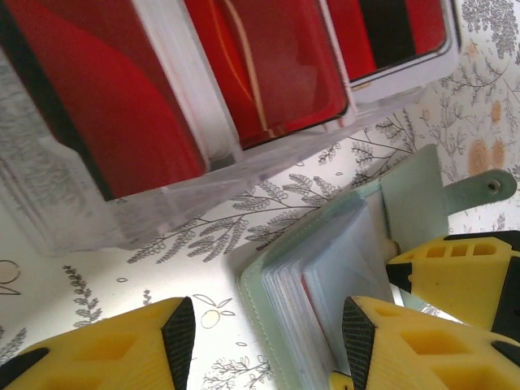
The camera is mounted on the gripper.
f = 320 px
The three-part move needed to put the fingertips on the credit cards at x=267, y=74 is zero centimetres left, six centimetres up and two centimetres forward.
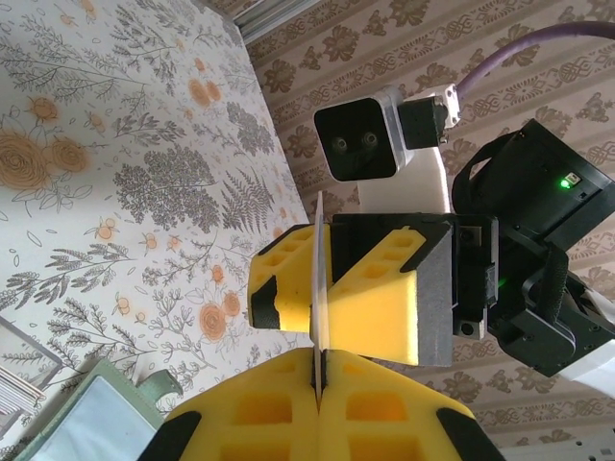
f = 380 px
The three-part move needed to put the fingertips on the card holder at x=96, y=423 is fifteen centimetres left, sixteen centimetres down and ten centimetres forward.
